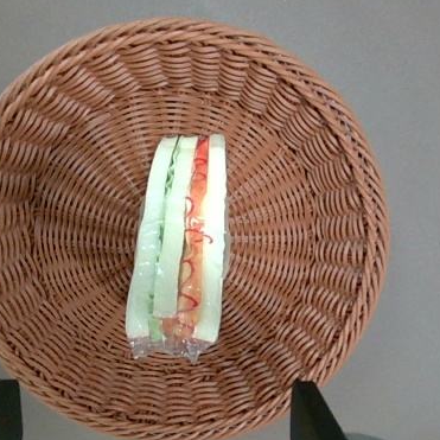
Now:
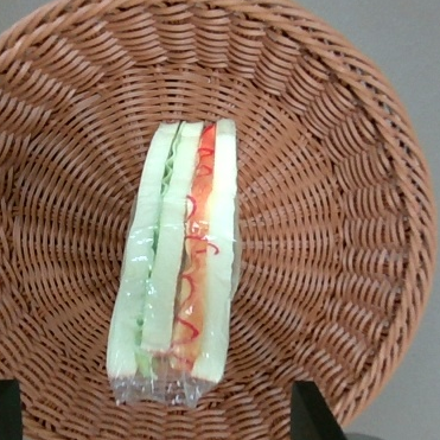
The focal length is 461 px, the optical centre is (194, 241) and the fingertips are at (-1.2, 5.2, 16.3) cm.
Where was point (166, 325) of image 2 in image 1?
[172, 298]
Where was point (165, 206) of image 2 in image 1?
[168, 205]
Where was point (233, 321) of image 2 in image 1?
[223, 304]
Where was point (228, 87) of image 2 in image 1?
[218, 107]
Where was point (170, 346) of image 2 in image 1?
[176, 313]
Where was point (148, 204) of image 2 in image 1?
[155, 204]
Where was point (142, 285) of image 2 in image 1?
[152, 267]
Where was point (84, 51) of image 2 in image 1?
[99, 78]
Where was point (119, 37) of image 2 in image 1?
[128, 67]
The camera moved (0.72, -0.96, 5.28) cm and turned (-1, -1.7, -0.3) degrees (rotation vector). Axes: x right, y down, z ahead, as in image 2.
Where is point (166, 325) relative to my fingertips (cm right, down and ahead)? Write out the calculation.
Match in image 1: (172, 298)
Lens distortion: small
With the camera's turn undone = (172, 298) rotated by (1, 1.7, 0.3) degrees = (185, 290)
Shift in y = 290 − 325 = -35 px
Pixels from centre = 290 − 241 = 49 px
Depth = (focal length × move down − pixels from centre × move ahead) ÷ shift = (461 × (-0.96) − 49 × 5.28) ÷ (-35) = (-442.56 − 258.72) ÷ (-35) = -701.28 ÷ (-35) = 20.0 cm
Right of the camera = (x − centre x) × depth ÷ focal length = (166 − 194) × 20.0 ÷ 461 = -1.2 cm
Down from the camera = (y − centre y) × depth ÷ focal length = (325 − 241) × 20.0 ÷ 461 = 3.6 cm
Offset = (right, down, depth) − fingertips = (-1.2, 3.6, 20.0) − (-1.2, 5.2, 16.3) = (0.0, -1.6, 3.7) cm
Would closing now pinch that exact spot? no
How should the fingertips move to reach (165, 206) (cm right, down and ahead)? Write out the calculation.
Match in image 1: (168, 205)
Lens distortion: small
With the camera's turn undone = (168, 205) rotated by (1, 1.7, 0.3) degrees = (182, 197)
Shift in x = 182 − 165 = 17 px
Pixels from centre = 182 − 194 = -12 px
Depth = (focal length × move right − pixels from centre × move ahead) ÷ shift = (461 × 0.72 − (-12) × 5.28) ÷ 17 = (331.92 − (-63.36)) ÷ 17 = 395.28 ÷ 17 = 23.3 cm
Right of the camera = (x − centre x) × depth ÷ focal length = (165 − 194) × 23.3 ÷ 461 = -1.5 cm
Down from the camera = (y − centre y) × depth ÷ focal length = (206 − 241) × 23.3 ÷ 461 = -1.8 cm
Offset = (right, down, depth) − fingertips = (-1.5, -1.8, 23.3) − (-1.2, 5.2, 16.3) = (-0.3, -7.0, 7.0) cm
Would closing now pinch that exact spot? no
